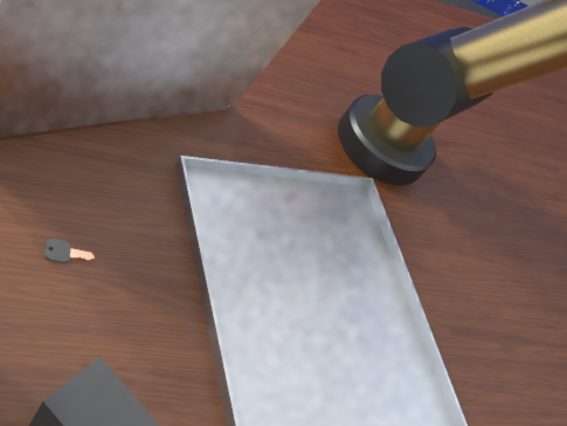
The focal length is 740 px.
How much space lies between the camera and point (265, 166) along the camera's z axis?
761 mm

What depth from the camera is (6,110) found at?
1.967 ft

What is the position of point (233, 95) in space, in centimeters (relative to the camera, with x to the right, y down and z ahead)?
(-5.3, -12.5, 78.1)

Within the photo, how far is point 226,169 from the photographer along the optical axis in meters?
0.745

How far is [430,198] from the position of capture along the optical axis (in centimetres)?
88.2

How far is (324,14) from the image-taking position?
40.09 inches

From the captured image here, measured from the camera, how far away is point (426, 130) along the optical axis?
827 mm

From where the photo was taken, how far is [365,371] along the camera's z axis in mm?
680

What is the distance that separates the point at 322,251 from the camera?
0.745m

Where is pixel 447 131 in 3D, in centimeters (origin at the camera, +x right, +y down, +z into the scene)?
(21.0, -10.5, 98.2)

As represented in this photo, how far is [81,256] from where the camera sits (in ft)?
1.995

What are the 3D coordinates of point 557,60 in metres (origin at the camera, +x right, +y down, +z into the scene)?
(0.248, -0.139, 0.703)
